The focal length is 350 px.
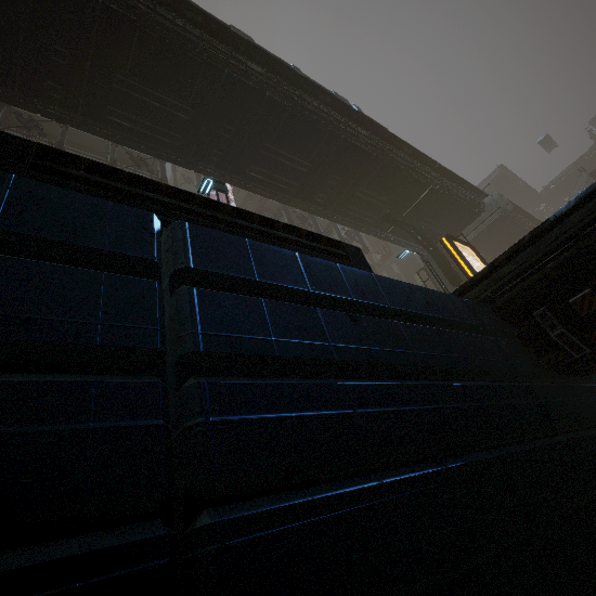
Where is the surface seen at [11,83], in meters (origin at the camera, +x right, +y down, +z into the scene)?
(-9.56, -7.15, 11.16)

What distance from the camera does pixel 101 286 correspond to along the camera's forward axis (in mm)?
2701

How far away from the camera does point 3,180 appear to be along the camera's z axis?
280cm

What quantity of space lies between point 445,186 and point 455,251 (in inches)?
286

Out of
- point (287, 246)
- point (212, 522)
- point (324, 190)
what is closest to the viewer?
point (212, 522)

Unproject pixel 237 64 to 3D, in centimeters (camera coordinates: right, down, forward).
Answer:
(-226, -881, 1271)

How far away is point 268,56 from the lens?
1328cm

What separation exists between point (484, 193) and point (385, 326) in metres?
23.2

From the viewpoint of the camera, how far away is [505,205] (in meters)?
27.6

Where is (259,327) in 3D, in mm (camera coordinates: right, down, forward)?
(-375, 283, 3384)

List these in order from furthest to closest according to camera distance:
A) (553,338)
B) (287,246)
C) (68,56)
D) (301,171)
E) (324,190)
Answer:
(324,190)
(301,171)
(68,56)
(553,338)
(287,246)

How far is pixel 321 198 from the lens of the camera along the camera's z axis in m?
18.7

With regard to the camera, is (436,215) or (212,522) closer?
(212,522)

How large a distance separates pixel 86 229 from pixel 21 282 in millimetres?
764

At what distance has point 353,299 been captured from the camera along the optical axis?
15.4 feet

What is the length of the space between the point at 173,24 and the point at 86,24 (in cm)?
268

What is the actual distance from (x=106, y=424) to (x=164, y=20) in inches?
546

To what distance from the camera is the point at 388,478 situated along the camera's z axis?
315 cm

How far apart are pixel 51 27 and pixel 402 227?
17943 millimetres

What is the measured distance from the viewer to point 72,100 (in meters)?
12.0

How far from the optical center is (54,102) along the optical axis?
11.9 metres

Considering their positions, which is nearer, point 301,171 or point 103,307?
point 103,307

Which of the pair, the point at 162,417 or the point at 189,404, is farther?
the point at 189,404
